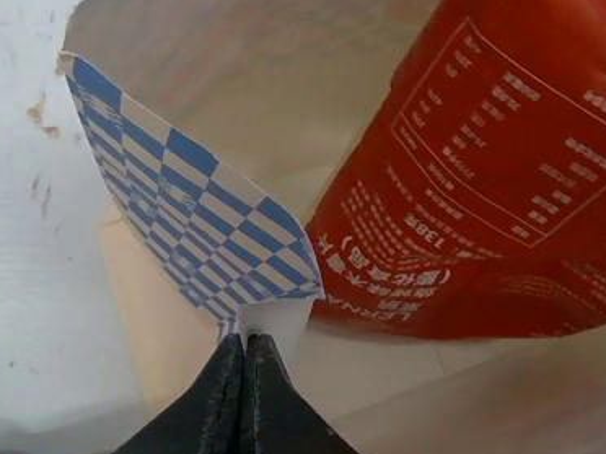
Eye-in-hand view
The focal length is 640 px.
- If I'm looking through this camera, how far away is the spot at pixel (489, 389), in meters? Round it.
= 0.39
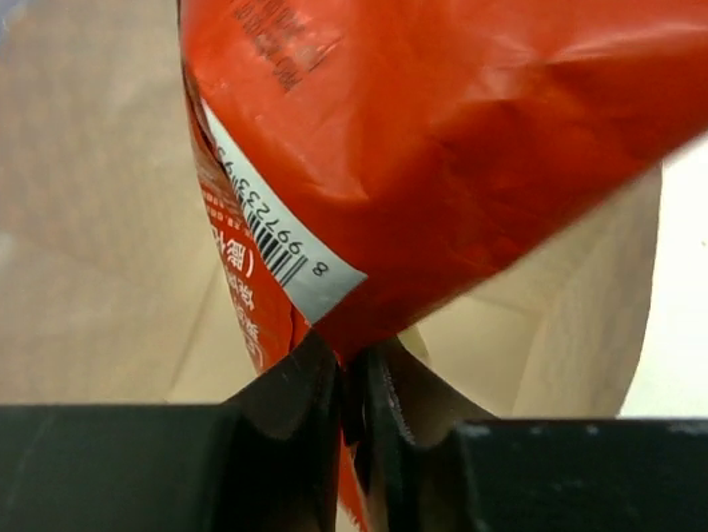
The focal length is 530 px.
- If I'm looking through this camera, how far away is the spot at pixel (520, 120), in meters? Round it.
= 0.07
